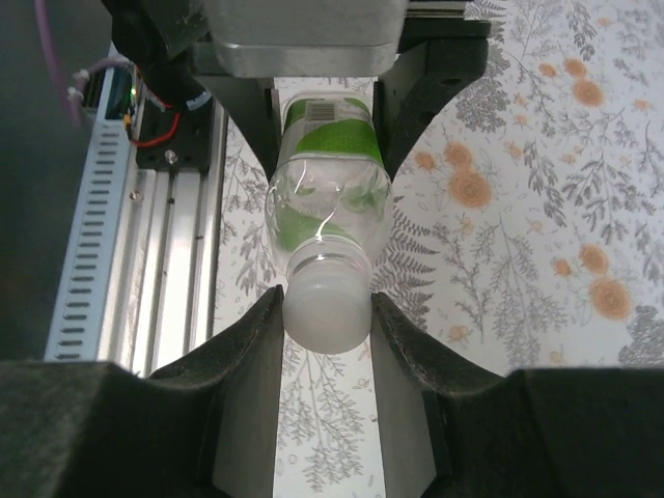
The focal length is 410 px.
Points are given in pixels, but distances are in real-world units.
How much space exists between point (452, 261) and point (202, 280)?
0.24 metres

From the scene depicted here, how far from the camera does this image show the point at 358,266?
0.493 ft

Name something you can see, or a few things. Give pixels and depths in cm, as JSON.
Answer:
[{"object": "white bottle cap", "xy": [327, 306], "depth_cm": 13.8}]

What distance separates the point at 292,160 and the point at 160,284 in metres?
0.25

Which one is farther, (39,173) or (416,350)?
(39,173)

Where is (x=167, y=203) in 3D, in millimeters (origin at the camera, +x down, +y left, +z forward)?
(-43, 163, 398)

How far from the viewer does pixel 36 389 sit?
33mm

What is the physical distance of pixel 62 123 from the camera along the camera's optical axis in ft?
1.37

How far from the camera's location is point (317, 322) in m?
0.14

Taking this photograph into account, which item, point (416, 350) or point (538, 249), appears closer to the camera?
point (416, 350)

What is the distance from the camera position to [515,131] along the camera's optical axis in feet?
1.52

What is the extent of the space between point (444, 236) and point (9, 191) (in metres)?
0.42

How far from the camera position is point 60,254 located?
365 mm

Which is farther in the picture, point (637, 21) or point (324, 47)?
point (637, 21)

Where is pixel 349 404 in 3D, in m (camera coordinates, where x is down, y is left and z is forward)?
(0.131, -0.013, 0.340)

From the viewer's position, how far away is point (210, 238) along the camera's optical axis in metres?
0.38

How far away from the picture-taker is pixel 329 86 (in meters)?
0.47

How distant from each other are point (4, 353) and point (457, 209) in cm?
42.5
